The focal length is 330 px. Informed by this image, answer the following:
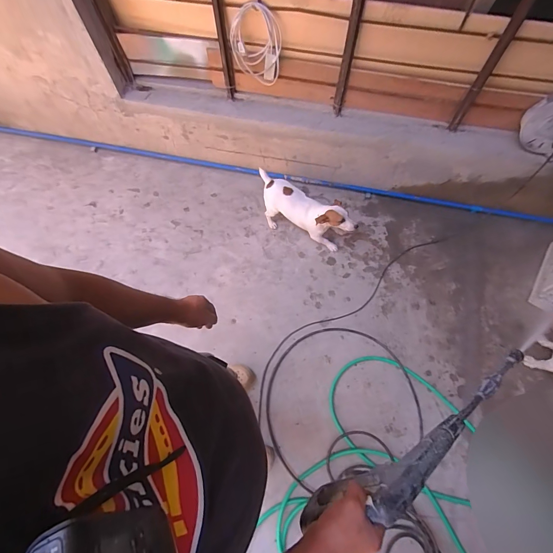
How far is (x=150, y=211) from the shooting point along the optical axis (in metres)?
1.792

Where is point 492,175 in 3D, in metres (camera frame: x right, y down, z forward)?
(0.998, -0.469, 1.505)

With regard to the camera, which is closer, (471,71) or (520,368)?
(471,71)

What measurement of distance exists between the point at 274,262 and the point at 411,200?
0.815m

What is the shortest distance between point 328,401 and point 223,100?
59.05 inches

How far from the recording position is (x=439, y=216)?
1.720 meters

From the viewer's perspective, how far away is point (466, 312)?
1.543 m

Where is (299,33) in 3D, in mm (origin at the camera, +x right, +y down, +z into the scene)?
(89, -941, 1261)

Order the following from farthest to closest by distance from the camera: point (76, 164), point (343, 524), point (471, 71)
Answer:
1. point (76, 164)
2. point (471, 71)
3. point (343, 524)

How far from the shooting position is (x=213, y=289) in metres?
1.603

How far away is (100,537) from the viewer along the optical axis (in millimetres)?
155

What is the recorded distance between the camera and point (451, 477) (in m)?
1.265

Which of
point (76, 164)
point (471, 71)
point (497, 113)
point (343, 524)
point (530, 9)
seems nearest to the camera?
point (343, 524)

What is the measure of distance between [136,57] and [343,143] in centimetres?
103.1

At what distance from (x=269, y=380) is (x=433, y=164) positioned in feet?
4.138

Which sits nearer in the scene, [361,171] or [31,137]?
[361,171]

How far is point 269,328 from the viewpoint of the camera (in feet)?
5.009

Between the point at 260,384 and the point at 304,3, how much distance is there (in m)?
1.486

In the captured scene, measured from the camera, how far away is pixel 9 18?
4.250 feet

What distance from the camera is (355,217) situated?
1.766 m

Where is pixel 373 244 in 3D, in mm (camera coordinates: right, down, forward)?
(505, -165, 1696)

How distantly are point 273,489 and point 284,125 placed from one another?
157.8 centimetres
